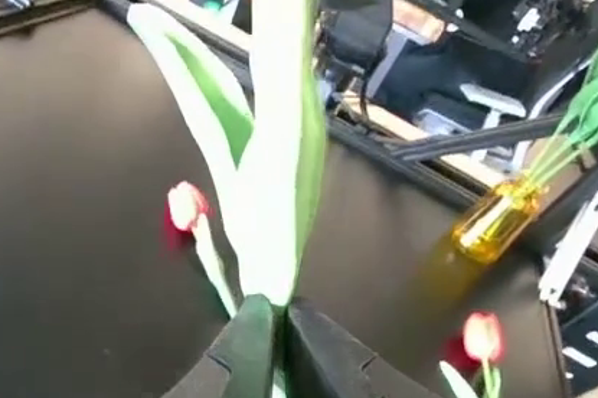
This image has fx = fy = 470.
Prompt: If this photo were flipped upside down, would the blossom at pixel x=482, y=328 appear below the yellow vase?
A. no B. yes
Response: A. no

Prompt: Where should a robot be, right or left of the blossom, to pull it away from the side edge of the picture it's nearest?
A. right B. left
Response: B. left

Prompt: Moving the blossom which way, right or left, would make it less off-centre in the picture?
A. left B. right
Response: A. left

